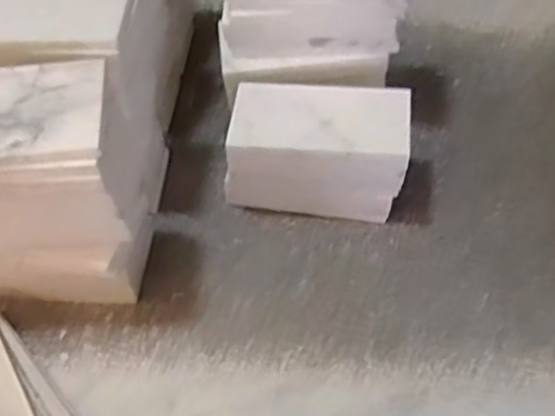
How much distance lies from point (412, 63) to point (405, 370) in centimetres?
37.0

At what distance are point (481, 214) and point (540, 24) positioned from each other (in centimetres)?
30.2

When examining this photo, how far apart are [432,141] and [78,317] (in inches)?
14.81

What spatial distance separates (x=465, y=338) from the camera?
0.57 m

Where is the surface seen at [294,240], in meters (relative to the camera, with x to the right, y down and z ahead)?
(0.016, 0.030, 0.641)

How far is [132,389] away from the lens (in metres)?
0.55

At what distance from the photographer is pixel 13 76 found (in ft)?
1.60

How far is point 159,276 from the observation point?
626mm

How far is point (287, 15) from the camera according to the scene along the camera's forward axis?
622 millimetres

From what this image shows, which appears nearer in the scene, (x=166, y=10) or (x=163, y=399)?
(x=163, y=399)

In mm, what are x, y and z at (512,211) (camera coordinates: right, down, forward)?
(219, 3, 648)

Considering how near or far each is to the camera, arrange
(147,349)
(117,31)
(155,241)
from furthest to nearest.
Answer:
(155,241), (147,349), (117,31)

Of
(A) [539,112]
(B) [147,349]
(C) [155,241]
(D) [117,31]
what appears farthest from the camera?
(A) [539,112]

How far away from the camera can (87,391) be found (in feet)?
1.80

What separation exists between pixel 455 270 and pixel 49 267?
13.25 inches

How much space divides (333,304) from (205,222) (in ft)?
0.50

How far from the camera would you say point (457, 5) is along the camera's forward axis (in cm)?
84.8

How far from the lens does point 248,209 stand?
2.174 ft

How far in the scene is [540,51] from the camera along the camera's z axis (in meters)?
0.79

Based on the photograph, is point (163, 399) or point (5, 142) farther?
point (163, 399)

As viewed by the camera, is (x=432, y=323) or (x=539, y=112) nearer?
(x=432, y=323)

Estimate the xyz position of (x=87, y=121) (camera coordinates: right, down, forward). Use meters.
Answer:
(-0.122, -0.056, 0.459)

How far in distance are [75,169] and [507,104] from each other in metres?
0.47
